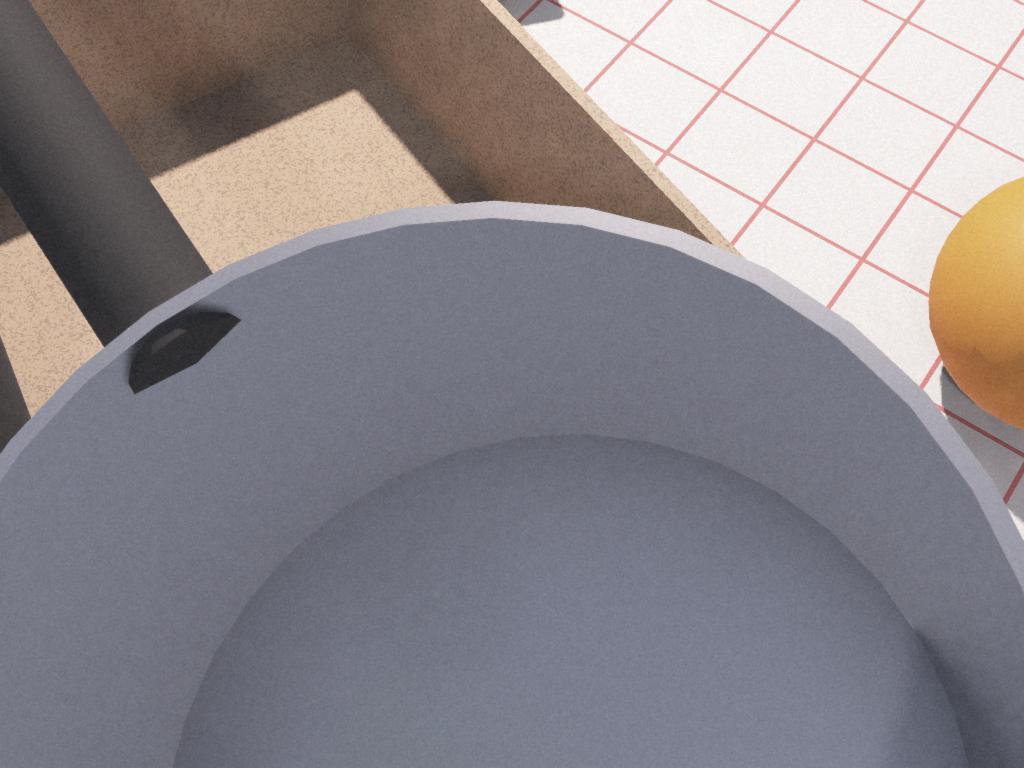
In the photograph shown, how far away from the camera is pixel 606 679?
286 mm

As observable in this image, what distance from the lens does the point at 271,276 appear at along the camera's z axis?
233 mm

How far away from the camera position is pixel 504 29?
409 mm

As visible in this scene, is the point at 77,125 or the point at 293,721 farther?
the point at 293,721

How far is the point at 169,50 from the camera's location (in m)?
0.457

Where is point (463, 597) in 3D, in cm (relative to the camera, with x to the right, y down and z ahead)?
(-1.0, 4.4, 29.8)

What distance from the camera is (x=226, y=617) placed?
303 millimetres

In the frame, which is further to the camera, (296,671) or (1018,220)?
(1018,220)

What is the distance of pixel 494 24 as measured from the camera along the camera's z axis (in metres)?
0.412

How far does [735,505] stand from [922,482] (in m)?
0.081

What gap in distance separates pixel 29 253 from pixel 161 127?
63 mm

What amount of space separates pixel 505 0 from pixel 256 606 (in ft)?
0.959

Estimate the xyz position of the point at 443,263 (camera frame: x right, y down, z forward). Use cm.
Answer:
(-1.1, -2.0, 23.9)

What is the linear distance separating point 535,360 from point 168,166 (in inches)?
9.13

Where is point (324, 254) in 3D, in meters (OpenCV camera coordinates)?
(-0.030, -0.021, 0.232)

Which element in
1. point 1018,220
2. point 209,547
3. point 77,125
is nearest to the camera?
point 77,125

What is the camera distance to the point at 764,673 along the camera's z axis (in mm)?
280

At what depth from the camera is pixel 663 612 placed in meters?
0.288

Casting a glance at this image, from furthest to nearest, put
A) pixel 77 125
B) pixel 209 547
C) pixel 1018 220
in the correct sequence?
pixel 1018 220, pixel 209 547, pixel 77 125

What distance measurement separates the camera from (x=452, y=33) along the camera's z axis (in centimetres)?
43.6

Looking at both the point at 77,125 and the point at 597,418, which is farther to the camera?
the point at 597,418

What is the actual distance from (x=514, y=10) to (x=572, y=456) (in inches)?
10.45
